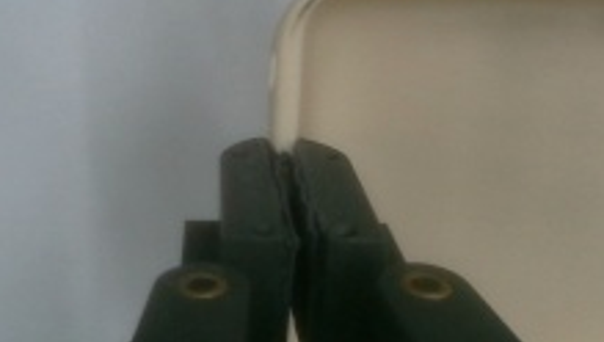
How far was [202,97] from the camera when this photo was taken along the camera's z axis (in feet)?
0.66

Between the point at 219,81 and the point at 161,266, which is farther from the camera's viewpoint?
the point at 219,81

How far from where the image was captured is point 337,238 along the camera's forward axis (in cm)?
8.1

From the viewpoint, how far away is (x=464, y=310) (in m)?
0.07

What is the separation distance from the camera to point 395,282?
0.248 feet

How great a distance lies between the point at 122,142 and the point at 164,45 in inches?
1.50

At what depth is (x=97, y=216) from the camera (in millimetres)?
181

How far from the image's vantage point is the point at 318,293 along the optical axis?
8.2cm

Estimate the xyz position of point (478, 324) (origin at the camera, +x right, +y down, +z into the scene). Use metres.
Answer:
(0.019, 0.017, 0.069)

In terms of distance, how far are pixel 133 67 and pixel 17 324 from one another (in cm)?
8.9

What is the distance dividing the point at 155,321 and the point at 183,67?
14.8cm

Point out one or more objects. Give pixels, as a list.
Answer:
- case [580, 158]

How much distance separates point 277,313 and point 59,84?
139 mm

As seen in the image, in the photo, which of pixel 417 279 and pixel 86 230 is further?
pixel 86 230

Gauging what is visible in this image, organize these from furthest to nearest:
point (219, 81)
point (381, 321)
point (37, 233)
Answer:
point (219, 81)
point (37, 233)
point (381, 321)

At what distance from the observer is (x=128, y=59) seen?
197mm

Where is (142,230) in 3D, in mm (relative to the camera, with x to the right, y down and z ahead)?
(-50, 19, 183)

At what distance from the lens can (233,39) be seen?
0.21m
